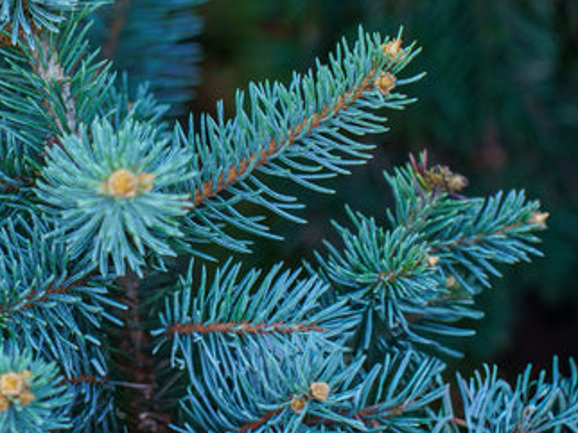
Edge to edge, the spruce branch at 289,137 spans 1.8 inches.
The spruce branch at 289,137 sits 22.9 inches from the camera.
